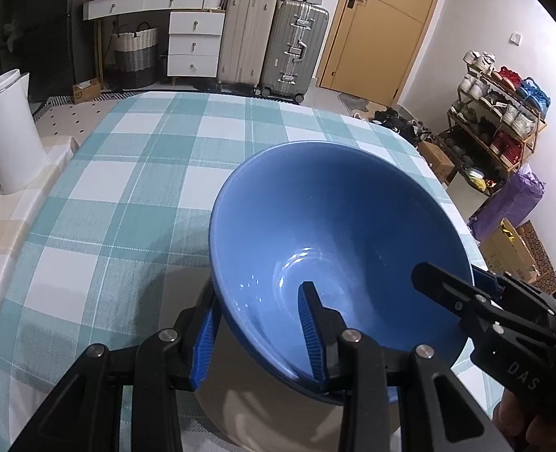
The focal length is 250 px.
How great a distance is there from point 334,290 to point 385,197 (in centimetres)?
9.2

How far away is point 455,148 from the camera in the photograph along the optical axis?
5.085 ft

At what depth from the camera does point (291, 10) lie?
1.28 metres

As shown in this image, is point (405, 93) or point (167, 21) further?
point (405, 93)

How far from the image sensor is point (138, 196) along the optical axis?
0.29m

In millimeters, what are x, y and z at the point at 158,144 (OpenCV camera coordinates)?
(-198, -137, 369)

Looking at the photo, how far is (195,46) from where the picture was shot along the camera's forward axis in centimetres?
140.1

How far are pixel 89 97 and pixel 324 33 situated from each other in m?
1.90

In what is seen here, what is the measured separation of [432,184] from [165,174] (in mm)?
587

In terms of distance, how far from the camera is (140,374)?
57 mm

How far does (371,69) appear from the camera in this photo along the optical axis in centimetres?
216.2

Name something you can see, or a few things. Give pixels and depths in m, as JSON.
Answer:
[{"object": "checked counter", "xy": [124, 179], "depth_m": 0.304}]

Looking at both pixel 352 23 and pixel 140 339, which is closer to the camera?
pixel 140 339

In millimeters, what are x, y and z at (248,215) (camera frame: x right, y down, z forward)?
(-19, -7, 160)

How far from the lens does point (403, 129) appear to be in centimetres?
188.9

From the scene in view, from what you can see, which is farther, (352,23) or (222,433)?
(352,23)

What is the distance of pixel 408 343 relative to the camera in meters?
0.16

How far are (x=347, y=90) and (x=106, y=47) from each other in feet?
8.02
